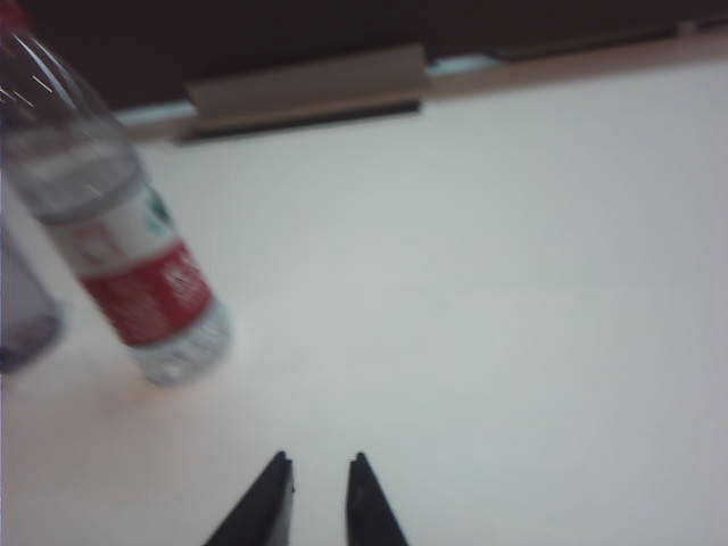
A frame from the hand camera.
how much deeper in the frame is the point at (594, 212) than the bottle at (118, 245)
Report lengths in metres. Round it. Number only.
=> 0.10
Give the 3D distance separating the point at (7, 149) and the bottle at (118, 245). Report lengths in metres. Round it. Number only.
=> 0.07
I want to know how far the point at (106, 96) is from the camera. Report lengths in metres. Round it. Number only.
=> 0.83
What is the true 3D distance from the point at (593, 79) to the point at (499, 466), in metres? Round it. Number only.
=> 0.51
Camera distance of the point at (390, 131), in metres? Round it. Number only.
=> 0.61
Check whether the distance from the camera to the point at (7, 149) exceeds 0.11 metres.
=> yes
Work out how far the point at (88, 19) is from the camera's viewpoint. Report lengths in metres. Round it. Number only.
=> 0.74
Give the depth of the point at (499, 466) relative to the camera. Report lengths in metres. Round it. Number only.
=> 0.24
